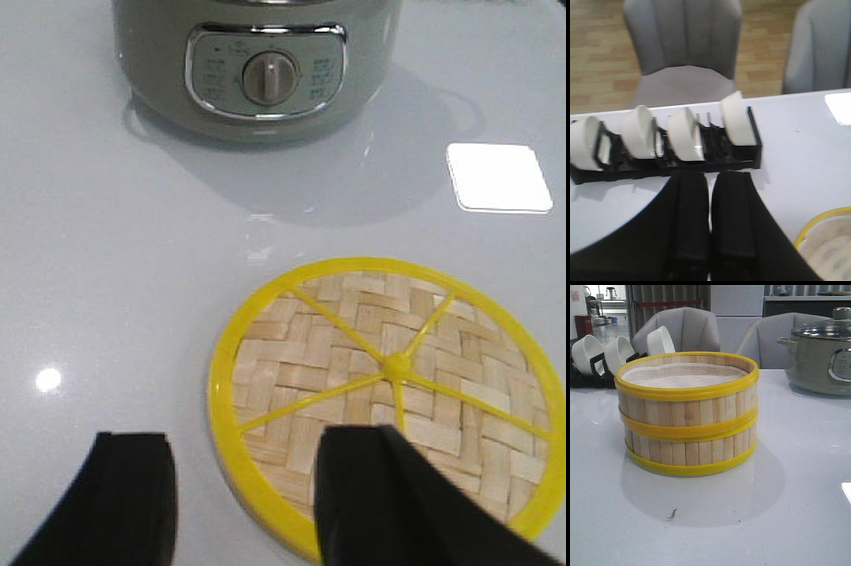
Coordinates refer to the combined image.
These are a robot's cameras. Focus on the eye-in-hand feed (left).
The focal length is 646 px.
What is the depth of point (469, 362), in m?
0.401
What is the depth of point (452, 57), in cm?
65.4
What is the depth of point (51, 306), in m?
0.452
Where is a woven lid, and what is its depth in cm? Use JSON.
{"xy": [392, 395], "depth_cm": 37.8}
